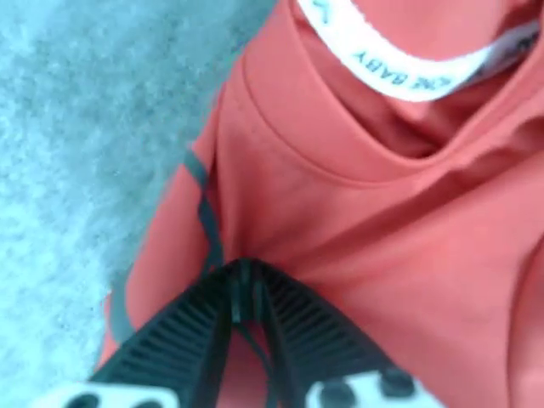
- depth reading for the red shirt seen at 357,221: 4 inches
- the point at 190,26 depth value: 4 inches
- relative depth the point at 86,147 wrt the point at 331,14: 1 inch
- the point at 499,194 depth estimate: 4 inches
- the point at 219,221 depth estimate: 5 inches
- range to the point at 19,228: 5 inches
